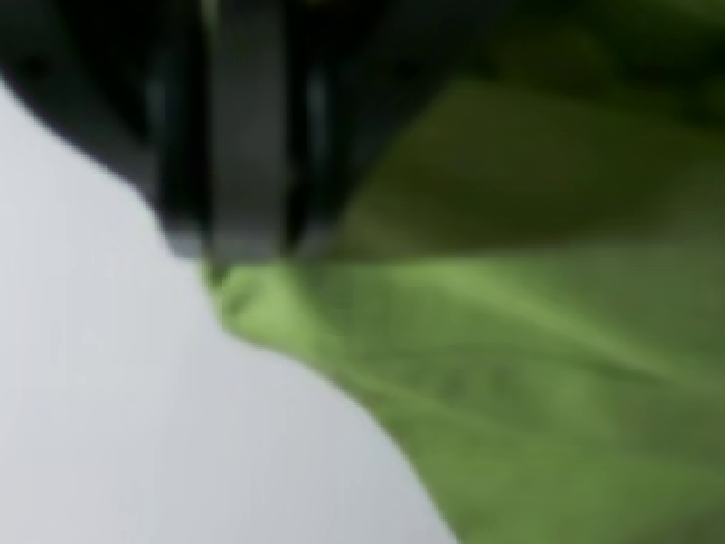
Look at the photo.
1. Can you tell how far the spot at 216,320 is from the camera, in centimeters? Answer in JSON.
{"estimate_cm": 19.0}
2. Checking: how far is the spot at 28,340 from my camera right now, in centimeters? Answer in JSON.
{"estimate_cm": 18.8}
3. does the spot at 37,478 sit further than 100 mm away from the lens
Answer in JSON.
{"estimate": true}
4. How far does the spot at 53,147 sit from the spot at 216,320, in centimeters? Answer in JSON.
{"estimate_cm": 4.8}
